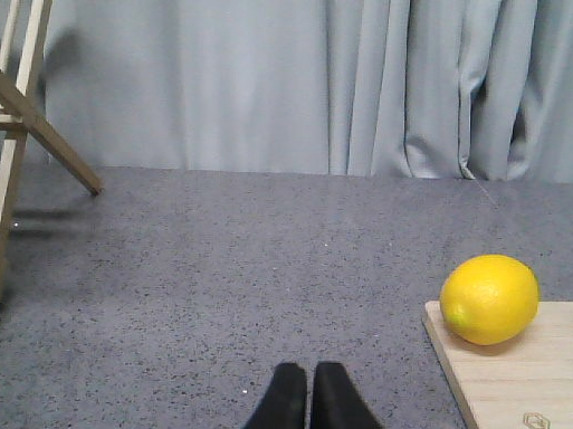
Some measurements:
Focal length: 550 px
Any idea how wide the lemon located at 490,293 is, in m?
0.07 metres
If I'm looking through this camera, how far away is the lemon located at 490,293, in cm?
40 centimetres
